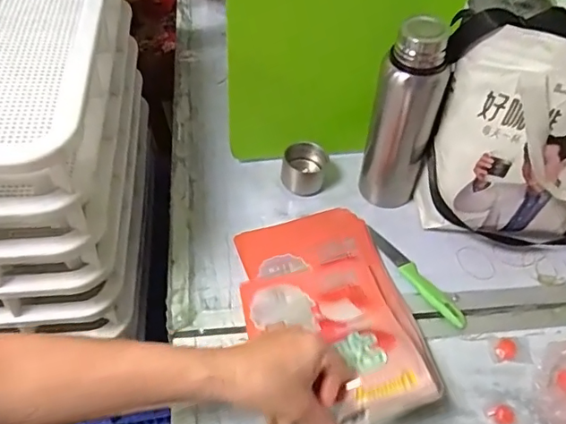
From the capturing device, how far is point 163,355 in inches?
16.02

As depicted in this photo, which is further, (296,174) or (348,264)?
(296,174)

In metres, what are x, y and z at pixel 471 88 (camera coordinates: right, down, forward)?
(0.209, -0.138, 0.592)

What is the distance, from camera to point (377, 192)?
0.756 meters

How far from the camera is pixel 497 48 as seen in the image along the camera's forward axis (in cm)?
55.5

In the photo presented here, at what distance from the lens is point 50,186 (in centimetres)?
48.0

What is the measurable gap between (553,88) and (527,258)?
24.8cm

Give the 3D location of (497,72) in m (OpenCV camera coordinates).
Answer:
(0.228, -0.149, 0.567)

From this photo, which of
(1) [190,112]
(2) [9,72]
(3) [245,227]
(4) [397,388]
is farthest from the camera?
(1) [190,112]

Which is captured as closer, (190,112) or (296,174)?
(296,174)

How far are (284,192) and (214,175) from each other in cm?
10.5

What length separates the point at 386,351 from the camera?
510 millimetres

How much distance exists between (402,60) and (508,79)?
11.2 cm

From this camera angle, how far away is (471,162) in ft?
2.061

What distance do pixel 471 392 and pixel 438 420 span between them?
0.169 feet

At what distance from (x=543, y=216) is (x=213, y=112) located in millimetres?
515

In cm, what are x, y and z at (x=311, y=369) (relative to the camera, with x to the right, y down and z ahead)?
(2.4, 13.2, 44.5)

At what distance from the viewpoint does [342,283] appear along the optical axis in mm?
623

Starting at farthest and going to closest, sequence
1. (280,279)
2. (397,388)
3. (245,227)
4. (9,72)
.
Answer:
(245,227) → (280,279) → (9,72) → (397,388)

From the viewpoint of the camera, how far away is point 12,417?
38.3cm

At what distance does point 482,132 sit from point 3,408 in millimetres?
534

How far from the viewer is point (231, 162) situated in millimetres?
780

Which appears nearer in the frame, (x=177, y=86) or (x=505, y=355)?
(x=505, y=355)
